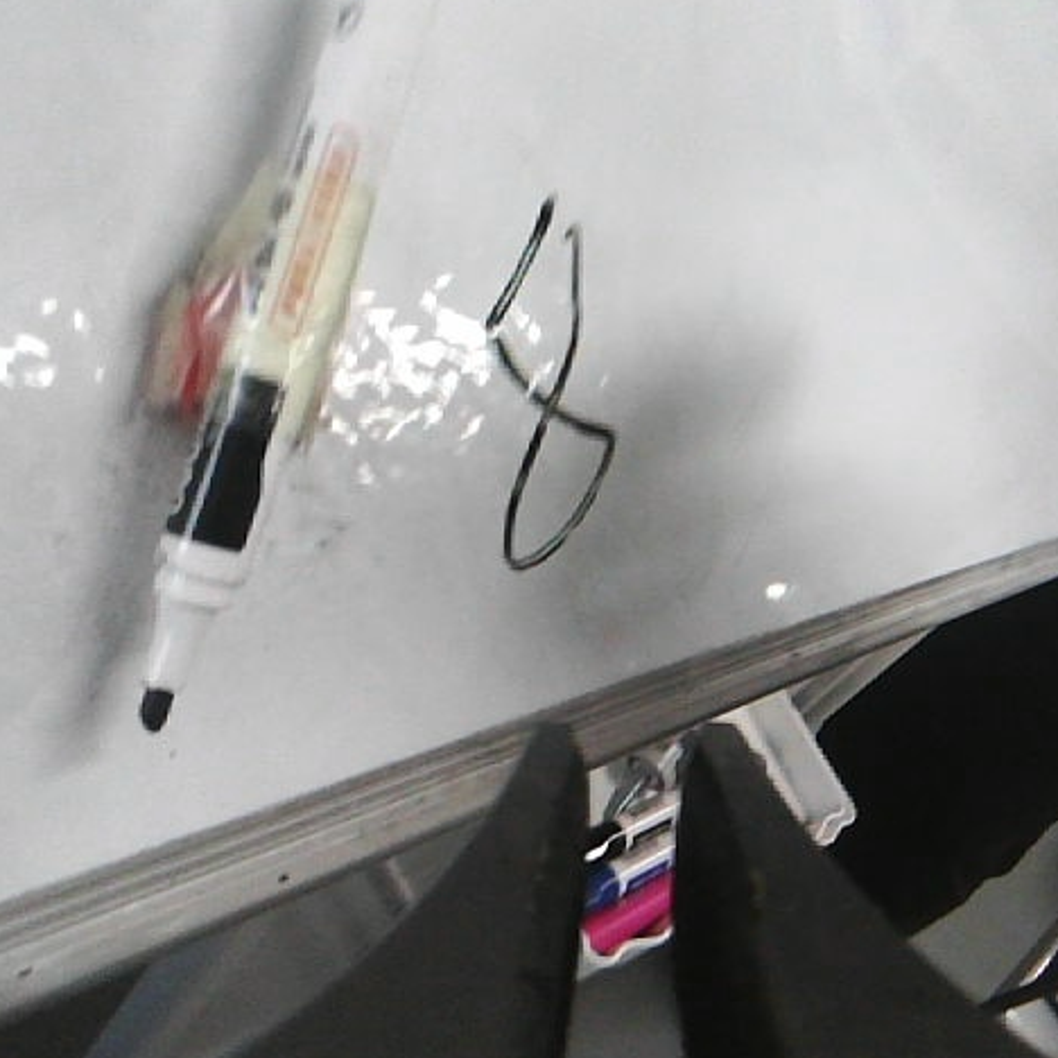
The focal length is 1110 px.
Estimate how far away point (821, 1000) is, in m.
0.068
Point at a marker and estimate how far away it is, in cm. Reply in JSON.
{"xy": [301, 258], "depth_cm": 20.3}
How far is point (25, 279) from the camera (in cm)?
17.8
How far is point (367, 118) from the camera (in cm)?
21.9
